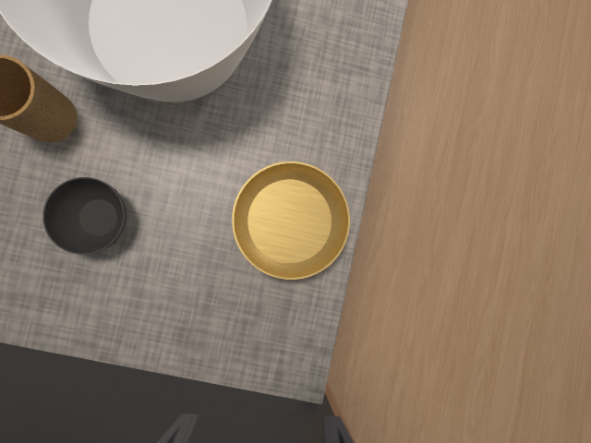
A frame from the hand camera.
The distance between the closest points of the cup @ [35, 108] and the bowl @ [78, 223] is 58 mm.
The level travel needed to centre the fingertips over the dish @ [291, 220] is 79 mm.
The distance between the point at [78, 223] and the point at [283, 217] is 232 mm.
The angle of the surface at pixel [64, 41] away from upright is 15 deg.
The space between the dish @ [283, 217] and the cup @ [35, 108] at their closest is 204 mm.
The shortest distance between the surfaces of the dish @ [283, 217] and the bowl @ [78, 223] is 112 mm.
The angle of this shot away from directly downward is 6 deg.
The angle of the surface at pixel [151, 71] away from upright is 90 deg.
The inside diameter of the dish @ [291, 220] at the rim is 129 mm.
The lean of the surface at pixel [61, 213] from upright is 31 deg.
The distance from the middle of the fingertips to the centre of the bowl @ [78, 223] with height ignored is 198 mm.
